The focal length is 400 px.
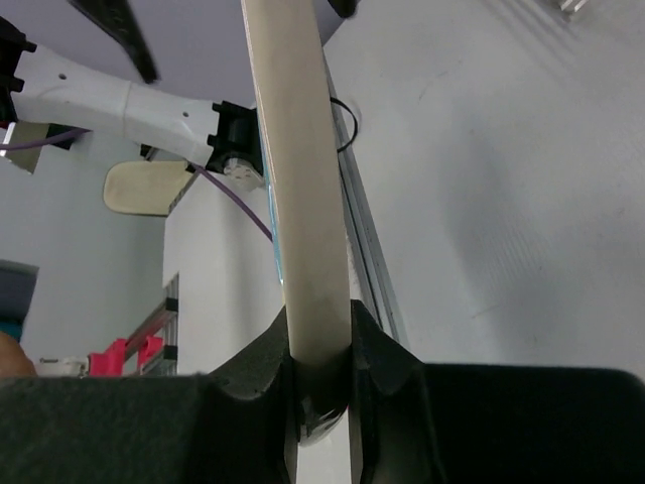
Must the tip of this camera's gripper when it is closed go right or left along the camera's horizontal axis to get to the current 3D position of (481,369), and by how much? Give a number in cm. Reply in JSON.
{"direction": "right", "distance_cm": 1.6}

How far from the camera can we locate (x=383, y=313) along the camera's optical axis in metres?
0.425

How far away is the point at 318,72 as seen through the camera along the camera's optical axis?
79 mm

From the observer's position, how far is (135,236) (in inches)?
100.01

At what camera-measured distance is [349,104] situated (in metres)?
0.565

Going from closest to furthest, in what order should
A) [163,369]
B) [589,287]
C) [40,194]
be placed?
1. [589,287]
2. [163,369]
3. [40,194]

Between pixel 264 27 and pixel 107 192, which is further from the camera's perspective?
pixel 107 192

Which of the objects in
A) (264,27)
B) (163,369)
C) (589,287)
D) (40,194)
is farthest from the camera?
(40,194)

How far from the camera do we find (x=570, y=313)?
28.9 centimetres

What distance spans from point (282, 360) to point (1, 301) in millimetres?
2549

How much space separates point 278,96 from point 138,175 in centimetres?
212.4

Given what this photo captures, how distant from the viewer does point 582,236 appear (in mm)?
296

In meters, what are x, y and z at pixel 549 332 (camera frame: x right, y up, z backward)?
(0.168, -0.066, -0.297)

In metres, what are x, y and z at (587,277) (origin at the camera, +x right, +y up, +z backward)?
(0.190, -0.024, -0.287)

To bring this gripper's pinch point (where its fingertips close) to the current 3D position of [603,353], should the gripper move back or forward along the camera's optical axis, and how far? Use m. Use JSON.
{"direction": "forward", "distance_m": 0.120}

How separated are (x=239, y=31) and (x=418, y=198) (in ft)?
1.552

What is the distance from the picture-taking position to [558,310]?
29.6 cm

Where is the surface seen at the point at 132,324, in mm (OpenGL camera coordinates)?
(-1166, -475, -2355)

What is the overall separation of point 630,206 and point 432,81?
25.5 centimetres

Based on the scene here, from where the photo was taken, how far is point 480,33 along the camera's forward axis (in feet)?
1.364

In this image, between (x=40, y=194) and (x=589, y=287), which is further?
(x=40, y=194)

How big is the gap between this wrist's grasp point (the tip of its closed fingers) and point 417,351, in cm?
26.1

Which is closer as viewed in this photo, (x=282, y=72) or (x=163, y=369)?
(x=282, y=72)

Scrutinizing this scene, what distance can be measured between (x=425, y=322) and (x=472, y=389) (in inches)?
14.18

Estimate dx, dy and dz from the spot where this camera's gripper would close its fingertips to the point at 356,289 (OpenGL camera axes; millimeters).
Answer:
(35, -29, -312)

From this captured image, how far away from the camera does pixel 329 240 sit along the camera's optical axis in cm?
8.5

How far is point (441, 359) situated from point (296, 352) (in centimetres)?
29.9
